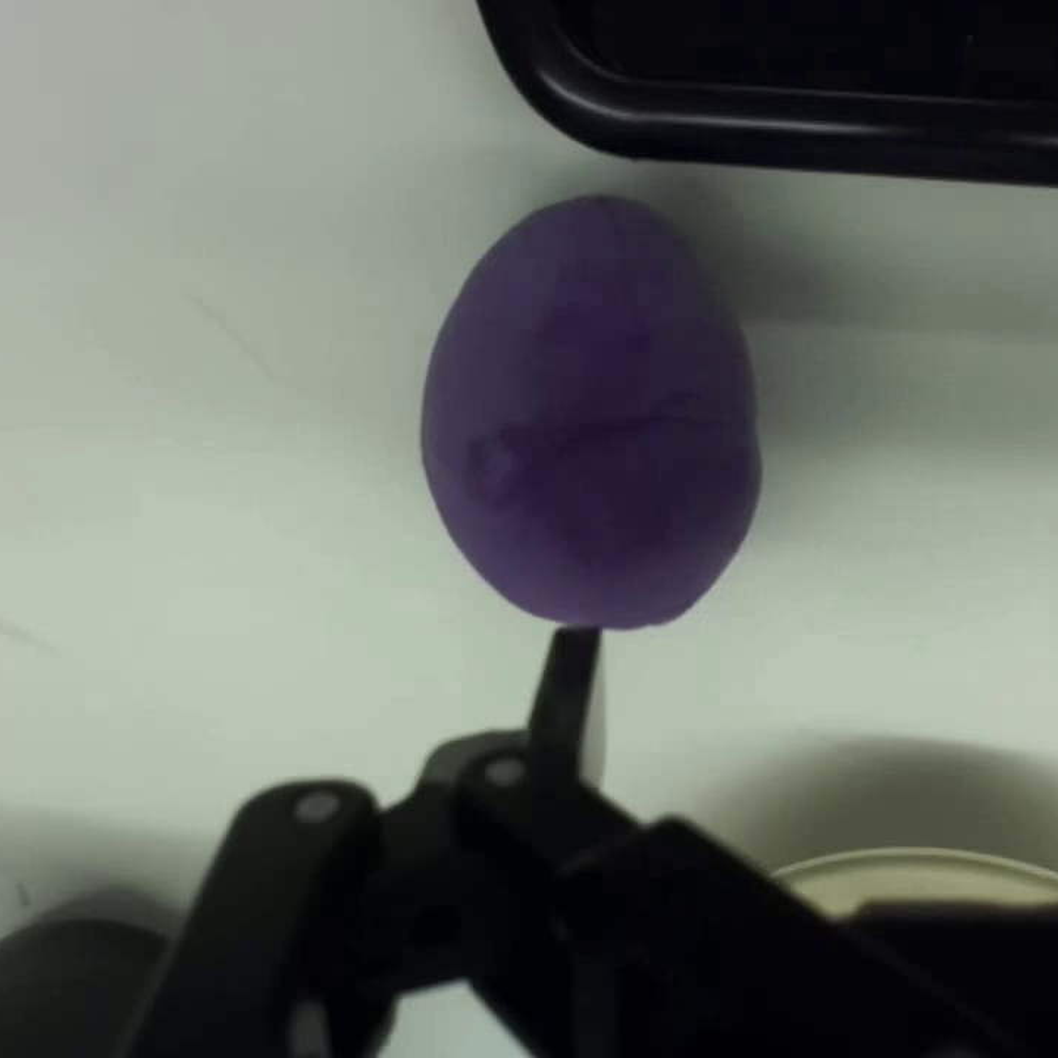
the purple ball measured width (cm)	6.3
camera range to the purple ball (cm)	18.9
